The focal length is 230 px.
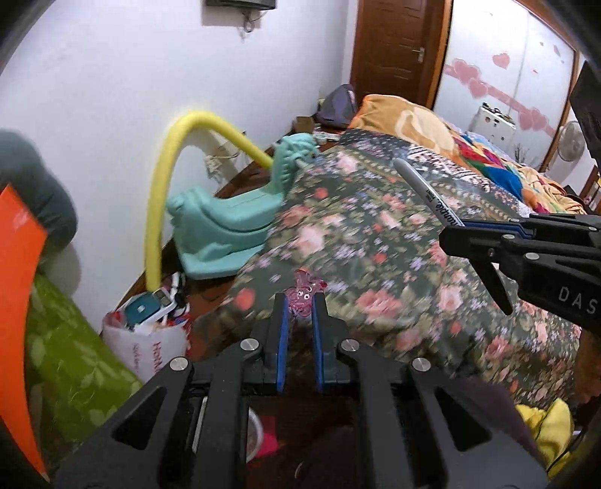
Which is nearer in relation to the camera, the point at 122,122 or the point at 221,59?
the point at 122,122

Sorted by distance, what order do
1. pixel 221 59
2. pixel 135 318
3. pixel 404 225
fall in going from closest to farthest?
1. pixel 404 225
2. pixel 135 318
3. pixel 221 59

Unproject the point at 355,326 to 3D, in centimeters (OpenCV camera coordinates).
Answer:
(6.3, 9.7, 25.0)

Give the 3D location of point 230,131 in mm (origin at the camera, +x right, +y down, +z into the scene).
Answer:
(-290, -458, 848)

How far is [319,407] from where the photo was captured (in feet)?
1.829

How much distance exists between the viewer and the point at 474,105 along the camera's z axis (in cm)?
135.8

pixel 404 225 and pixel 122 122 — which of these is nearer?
pixel 404 225

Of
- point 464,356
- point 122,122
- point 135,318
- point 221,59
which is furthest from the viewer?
point 221,59

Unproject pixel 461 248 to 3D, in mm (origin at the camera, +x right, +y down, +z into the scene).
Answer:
(93, 3, 110)

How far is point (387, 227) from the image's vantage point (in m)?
0.392

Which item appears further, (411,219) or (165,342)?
(165,342)

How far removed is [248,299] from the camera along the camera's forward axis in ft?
0.894

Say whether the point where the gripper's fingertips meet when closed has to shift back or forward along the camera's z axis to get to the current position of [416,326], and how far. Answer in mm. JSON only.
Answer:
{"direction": "forward", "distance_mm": 114}

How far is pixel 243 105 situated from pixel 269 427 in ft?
4.288

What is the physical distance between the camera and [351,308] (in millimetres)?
264

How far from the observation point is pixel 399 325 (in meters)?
0.245

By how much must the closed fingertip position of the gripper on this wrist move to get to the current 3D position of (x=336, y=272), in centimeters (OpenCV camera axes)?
(5.0, 0.7, 18.6)

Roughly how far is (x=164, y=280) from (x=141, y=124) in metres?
0.582

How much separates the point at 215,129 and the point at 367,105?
0.581 meters

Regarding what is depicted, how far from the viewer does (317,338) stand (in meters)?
0.085

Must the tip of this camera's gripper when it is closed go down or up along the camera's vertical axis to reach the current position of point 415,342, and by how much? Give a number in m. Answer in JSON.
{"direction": "down", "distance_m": 0.090}

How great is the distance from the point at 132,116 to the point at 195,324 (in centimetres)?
62.0

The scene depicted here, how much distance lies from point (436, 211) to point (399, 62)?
2.838m

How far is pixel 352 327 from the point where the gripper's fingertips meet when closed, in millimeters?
149

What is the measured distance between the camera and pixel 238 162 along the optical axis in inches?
44.83

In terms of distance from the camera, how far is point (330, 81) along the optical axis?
198.5 centimetres

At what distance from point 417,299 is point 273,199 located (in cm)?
65.4
